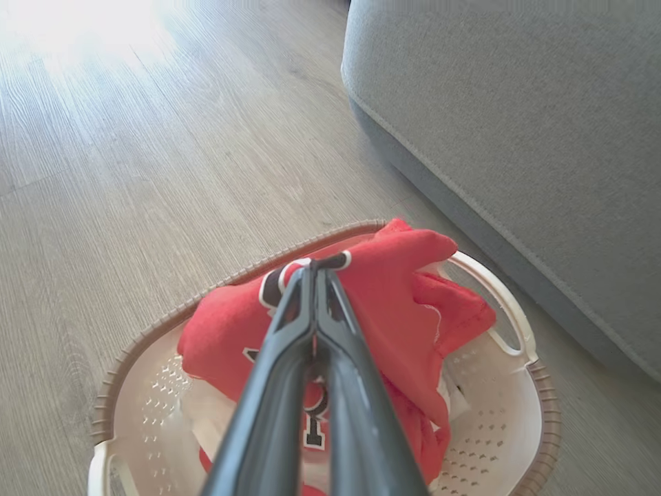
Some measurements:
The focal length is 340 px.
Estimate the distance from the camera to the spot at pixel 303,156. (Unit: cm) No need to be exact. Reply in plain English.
The camera is 55 cm from the spot at pixel 303,156.
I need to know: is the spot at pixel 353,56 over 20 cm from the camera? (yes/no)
yes
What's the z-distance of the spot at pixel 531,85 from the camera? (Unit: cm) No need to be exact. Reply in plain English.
27 cm, roughly.
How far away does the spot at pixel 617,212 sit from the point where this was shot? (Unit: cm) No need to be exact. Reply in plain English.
The depth is 27 cm.
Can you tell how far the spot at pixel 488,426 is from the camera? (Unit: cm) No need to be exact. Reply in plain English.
I'd estimate 31 cm.
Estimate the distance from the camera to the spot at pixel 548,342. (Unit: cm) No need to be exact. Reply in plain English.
It's roughly 45 cm from the lens.
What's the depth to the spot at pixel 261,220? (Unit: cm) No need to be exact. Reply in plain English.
Estimated at 48 cm.
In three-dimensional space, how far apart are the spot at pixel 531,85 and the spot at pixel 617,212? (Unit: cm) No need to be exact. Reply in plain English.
Roughly 12 cm.
